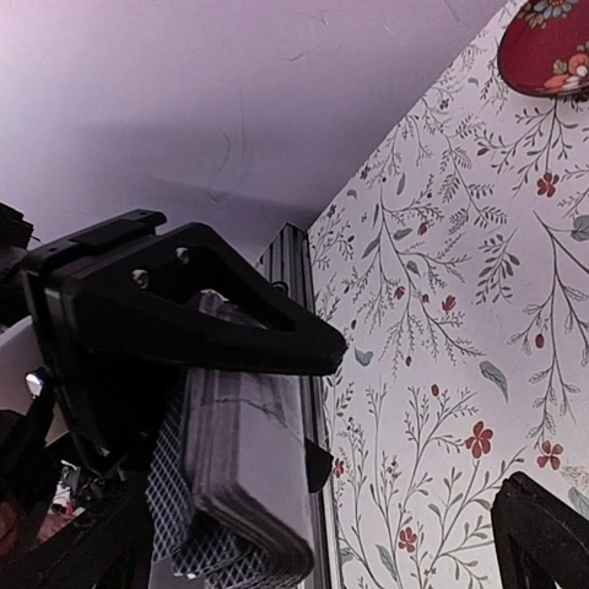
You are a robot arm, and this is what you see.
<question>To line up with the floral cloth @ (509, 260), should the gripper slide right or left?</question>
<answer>right</answer>
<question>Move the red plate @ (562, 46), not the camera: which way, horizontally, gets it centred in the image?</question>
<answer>left</answer>
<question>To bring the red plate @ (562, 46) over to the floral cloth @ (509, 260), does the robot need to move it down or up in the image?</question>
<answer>down</answer>
